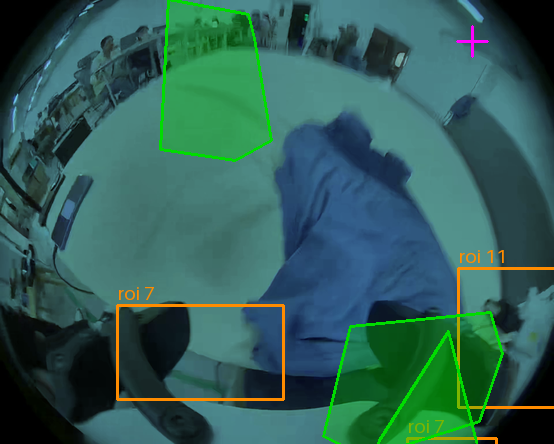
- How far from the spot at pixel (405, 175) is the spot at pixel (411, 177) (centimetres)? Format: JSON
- {"result_cm": 4.8}
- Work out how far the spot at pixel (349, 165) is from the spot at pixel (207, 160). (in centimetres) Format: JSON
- {"result_cm": 24.2}
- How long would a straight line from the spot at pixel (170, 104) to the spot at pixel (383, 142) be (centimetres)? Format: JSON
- {"result_cm": 57.2}
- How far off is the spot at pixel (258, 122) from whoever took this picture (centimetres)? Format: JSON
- {"result_cm": 28.4}
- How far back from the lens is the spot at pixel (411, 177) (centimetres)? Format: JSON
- {"result_cm": 30.4}
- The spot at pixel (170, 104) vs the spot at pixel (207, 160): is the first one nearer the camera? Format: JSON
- {"result": false}
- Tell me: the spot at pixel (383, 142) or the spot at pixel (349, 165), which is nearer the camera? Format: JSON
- {"result": "spot at pixel (349, 165)"}
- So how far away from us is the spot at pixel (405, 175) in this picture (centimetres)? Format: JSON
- {"result_cm": 28.3}
